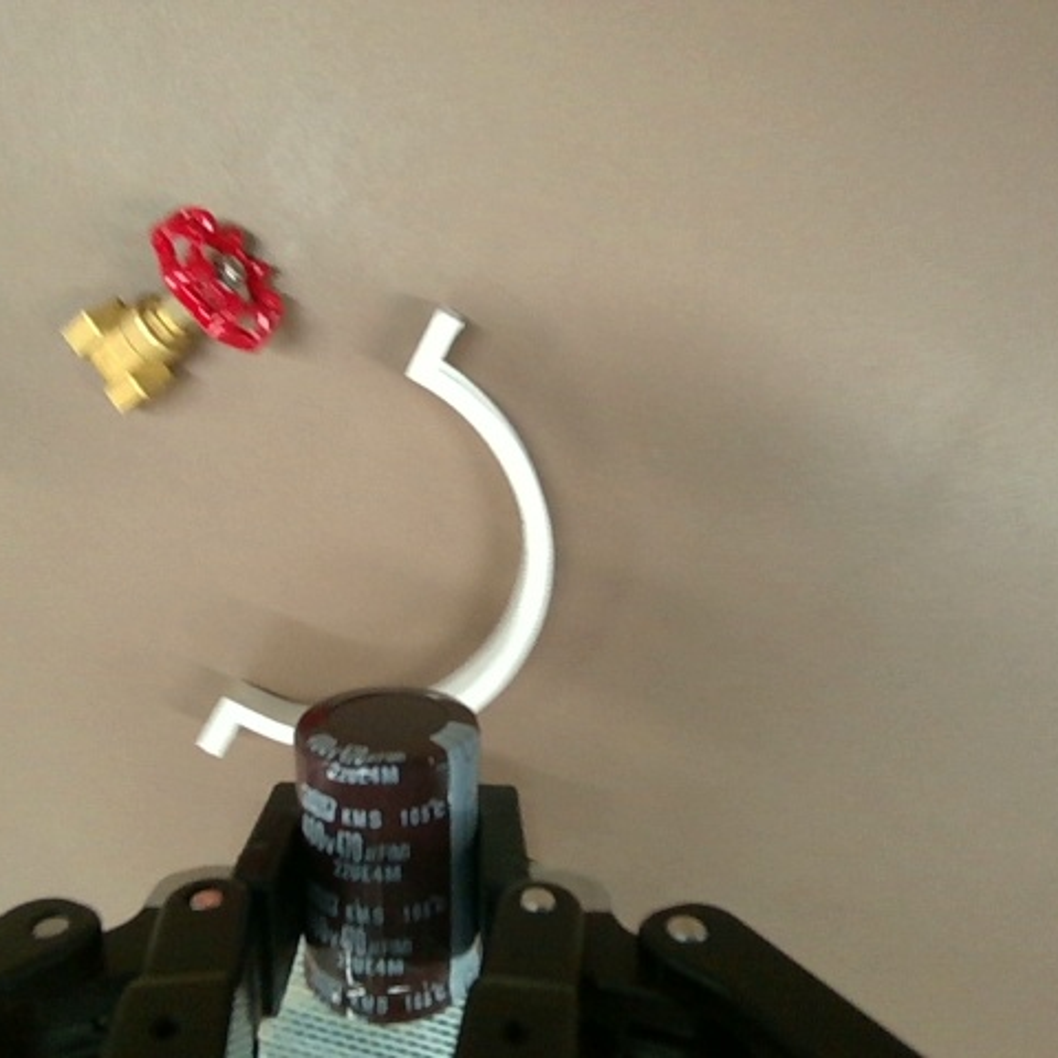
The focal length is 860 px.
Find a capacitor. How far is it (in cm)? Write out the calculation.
Location: (386, 759)
Edge pixels: (307, 856), (474, 856)
Size in pixels = 474 - 307 = 167 px
Actual size: about 2.6 cm
Depth = focal length * actual size / size in pixels = 860 * 2.6 / 167 = 13.4 cm
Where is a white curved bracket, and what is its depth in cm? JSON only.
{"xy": [254, 710], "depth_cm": 34.3}
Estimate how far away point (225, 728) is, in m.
0.341
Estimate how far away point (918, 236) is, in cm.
30.0
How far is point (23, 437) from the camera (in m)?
0.332
